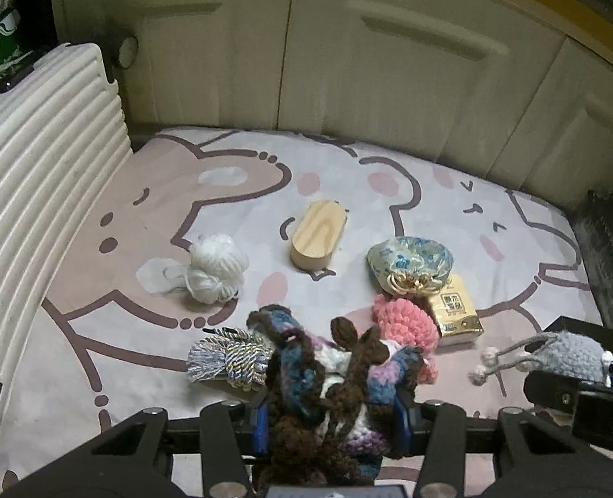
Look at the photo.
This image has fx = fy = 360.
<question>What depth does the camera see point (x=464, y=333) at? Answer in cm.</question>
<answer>31.4 cm</answer>
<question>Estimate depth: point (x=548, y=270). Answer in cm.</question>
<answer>42.6 cm</answer>
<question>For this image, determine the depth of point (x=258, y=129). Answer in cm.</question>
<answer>57.0 cm</answer>
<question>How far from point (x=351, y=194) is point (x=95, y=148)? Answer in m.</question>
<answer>0.331 m</answer>
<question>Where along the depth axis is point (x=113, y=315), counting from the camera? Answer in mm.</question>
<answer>312 mm</answer>
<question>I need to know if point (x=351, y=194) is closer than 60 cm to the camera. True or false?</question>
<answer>True</answer>
